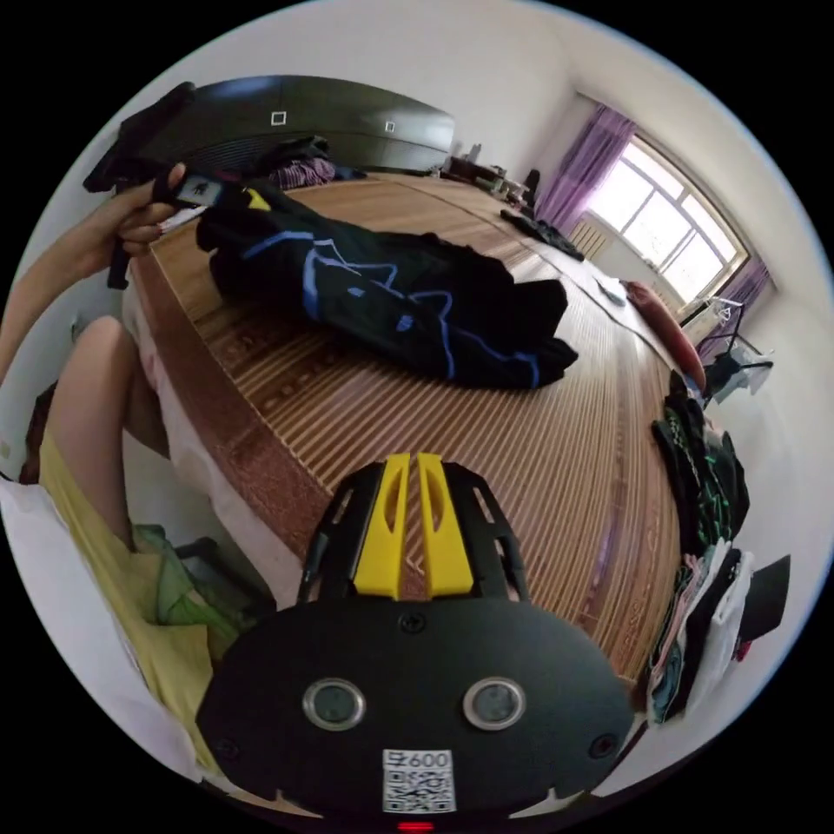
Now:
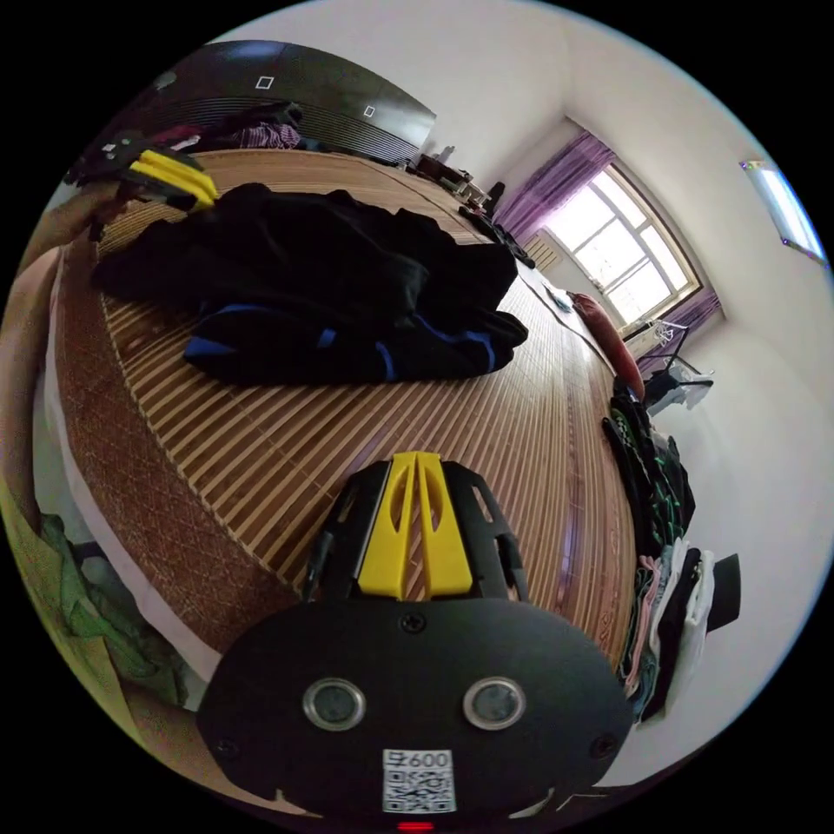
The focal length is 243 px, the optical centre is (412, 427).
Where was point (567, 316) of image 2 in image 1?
[621, 311]
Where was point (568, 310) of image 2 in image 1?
[622, 303]
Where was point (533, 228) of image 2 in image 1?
[577, 211]
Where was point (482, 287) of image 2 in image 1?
[530, 319]
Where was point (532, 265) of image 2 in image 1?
[580, 257]
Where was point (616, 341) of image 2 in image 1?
[673, 330]
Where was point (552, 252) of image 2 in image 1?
[599, 235]
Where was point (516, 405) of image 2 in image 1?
[565, 415]
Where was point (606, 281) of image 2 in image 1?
[659, 259]
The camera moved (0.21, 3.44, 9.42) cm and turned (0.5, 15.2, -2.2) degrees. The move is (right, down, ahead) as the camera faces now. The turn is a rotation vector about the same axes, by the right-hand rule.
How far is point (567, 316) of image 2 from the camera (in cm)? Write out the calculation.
Same point in image 1: (621, 311)
Lens distortion: too large to triangulate
Depth ≈ 108.7 cm
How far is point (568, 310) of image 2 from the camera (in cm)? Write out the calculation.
Same point in image 1: (622, 303)
Lens distortion: too large to triangulate
Depth ≈ 121.2 cm
